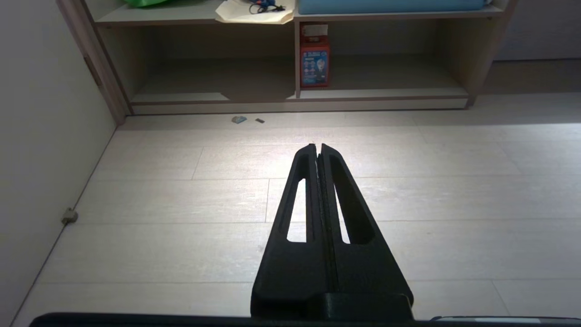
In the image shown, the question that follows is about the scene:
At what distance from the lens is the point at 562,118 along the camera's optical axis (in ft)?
4.335

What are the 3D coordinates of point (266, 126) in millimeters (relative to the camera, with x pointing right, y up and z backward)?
(-118, 174, -1312)

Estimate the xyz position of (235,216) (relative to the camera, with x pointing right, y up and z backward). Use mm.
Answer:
(-184, -163, -944)

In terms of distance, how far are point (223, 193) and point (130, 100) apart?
72.3 centimetres

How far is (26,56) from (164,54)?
876 mm

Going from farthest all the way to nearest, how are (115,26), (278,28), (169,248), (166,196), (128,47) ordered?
1. (278,28)
2. (128,47)
3. (115,26)
4. (166,196)
5. (169,248)

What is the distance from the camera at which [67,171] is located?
0.977 m

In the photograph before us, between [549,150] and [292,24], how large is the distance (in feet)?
4.242

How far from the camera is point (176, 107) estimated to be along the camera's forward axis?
1.362 meters

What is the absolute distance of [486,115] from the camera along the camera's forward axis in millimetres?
1351

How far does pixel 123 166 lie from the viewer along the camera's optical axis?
1132 millimetres

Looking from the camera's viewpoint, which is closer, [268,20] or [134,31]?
[268,20]

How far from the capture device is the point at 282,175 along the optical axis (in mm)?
1081

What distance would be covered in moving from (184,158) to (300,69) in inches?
25.77

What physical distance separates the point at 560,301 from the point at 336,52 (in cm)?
143.5

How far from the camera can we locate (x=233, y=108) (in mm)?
1365

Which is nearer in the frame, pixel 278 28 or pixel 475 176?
pixel 475 176

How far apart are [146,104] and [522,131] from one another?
1.664m

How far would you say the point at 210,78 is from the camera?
1503 millimetres

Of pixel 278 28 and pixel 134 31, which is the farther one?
pixel 278 28

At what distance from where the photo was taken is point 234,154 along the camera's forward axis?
1176 mm

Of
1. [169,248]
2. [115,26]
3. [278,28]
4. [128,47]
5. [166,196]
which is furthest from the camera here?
[278,28]

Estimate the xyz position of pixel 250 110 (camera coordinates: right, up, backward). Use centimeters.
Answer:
(-19.6, 26.0, -137.5)
